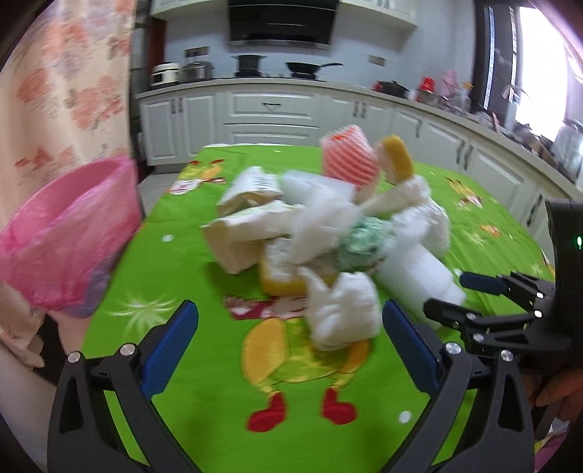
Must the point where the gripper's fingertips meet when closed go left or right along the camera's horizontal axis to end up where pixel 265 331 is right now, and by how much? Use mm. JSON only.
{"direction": "left", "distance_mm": 19}

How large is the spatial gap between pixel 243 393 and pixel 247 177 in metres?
0.221

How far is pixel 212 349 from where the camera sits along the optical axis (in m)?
0.148

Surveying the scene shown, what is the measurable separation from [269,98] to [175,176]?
1.041m

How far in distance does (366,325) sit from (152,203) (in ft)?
5.527

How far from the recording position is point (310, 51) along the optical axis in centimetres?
154.4

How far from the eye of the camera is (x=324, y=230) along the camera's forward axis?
0.149 metres

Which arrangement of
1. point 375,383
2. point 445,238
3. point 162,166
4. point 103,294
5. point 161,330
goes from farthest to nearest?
point 162,166, point 445,238, point 103,294, point 375,383, point 161,330

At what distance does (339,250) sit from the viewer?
0.173 metres

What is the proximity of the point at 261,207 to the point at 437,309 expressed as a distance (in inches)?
7.35

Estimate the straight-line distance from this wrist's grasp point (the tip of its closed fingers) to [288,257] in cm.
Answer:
5.3

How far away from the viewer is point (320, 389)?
0.430 ft

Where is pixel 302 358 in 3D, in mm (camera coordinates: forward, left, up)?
(150, -9, -88)

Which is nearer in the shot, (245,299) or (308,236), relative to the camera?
(308,236)

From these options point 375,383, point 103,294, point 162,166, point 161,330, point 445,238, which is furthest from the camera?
point 162,166

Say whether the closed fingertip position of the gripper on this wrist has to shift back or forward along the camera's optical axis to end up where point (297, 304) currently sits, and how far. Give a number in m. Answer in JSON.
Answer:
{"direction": "forward", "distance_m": 0.055}

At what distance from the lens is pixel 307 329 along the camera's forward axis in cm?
16.9

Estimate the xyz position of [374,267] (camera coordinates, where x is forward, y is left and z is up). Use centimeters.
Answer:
(18.9, -7.5, -2.5)

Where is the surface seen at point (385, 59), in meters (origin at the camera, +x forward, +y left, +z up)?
(1.541, -0.947, 1.790)

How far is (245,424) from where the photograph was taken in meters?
0.108

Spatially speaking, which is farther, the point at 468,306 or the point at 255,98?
the point at 255,98

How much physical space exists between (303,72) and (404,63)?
1.039 meters

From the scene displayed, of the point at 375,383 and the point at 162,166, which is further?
the point at 162,166

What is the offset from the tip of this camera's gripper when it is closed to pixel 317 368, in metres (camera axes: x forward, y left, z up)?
(0.013, -0.020, -0.059)

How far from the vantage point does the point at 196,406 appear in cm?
11.2

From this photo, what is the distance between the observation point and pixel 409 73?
4.628 ft

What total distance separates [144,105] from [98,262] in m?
1.920
